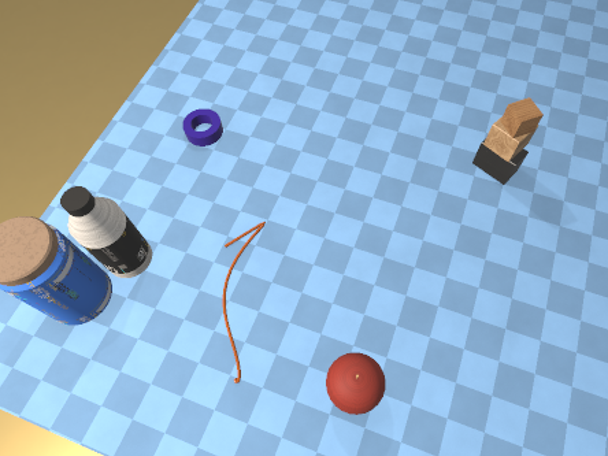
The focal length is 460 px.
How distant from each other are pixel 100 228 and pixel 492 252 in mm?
472

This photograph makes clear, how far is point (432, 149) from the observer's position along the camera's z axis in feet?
2.206

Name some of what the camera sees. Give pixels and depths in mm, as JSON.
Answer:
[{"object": "bottle", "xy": [106, 233], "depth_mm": 512}, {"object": "jar", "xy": [44, 270], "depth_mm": 466}]

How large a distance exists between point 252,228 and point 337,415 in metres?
0.261

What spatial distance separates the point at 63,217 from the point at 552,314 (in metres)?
0.652

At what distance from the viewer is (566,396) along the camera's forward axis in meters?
0.501

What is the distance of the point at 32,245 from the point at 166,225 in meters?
0.189

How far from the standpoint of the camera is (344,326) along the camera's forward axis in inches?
21.80

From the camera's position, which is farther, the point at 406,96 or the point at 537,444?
the point at 406,96

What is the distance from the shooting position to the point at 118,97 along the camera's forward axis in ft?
6.264

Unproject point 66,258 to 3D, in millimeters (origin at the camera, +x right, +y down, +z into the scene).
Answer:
(-246, 32, 487)

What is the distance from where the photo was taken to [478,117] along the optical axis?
2.288 feet

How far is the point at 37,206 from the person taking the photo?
1.678 metres

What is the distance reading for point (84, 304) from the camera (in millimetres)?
538

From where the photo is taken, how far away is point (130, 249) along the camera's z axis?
558mm

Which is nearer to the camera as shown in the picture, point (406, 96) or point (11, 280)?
point (11, 280)

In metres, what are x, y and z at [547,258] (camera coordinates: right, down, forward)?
(0.312, 0.039, 0.582)

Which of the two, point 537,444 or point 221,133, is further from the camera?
point 221,133
